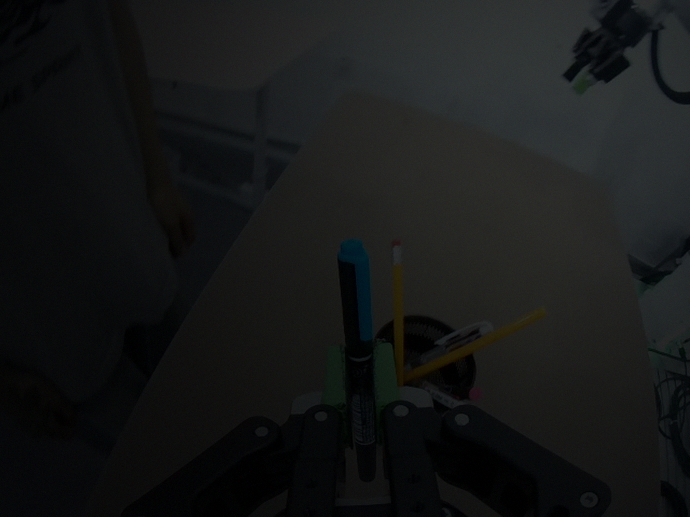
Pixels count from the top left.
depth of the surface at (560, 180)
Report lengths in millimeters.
Roughly 676 mm.
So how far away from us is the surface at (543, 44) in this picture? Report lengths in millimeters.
Roughly 1277 mm.
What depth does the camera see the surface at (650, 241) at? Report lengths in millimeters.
Roughly 1700 mm.
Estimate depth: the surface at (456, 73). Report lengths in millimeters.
Roughly 1505 mm.
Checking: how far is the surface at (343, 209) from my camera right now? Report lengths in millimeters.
Roughly 510 mm.
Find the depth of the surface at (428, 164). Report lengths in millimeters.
Roughly 614 mm.
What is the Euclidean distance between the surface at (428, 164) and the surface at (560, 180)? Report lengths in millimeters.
Roughly 292 mm.
